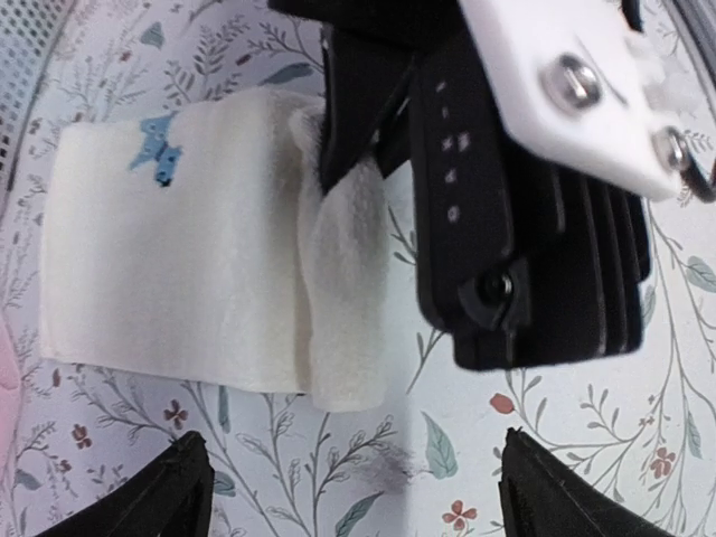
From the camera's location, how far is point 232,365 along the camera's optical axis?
149 millimetres

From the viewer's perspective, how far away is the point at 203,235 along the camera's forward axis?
160 mm

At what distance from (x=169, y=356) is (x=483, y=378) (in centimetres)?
14.1

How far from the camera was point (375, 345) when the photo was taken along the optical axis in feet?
0.412

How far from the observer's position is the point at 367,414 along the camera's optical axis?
151 mm

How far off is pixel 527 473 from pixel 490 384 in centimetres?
7.2

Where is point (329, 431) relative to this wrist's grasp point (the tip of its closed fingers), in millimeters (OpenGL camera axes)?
(-11, -20, -58)

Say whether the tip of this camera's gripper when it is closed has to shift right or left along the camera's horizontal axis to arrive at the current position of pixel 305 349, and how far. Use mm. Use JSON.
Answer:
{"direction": "left", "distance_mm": 20}

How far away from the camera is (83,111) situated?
20.7 centimetres

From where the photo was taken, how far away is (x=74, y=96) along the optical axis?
0.695 ft

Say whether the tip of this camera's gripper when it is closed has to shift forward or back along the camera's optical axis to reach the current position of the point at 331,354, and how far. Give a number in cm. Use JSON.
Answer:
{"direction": "forward", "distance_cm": 2.9}

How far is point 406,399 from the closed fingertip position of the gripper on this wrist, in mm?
60

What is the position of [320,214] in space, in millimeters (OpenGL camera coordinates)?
(-13, 18, -143)

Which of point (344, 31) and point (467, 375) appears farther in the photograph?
point (467, 375)

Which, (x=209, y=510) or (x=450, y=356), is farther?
(x=450, y=356)

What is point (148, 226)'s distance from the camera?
0.169 meters

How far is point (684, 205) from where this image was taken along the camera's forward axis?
0.142 m

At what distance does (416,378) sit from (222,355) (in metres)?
0.082

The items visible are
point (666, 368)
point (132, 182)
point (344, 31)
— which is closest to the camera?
point (344, 31)

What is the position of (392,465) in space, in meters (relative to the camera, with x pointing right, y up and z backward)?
(0.016, -0.086, -0.146)

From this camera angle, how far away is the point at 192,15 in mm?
205

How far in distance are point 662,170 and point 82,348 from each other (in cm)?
24.4

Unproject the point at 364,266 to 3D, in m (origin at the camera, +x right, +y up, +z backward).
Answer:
(0.003, -0.001, -0.128)

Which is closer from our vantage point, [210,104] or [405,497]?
[405,497]

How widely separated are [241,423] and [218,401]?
1.5cm

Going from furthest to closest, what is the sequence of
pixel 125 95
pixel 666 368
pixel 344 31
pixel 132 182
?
pixel 125 95
pixel 132 182
pixel 666 368
pixel 344 31

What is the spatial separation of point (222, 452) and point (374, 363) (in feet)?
0.310
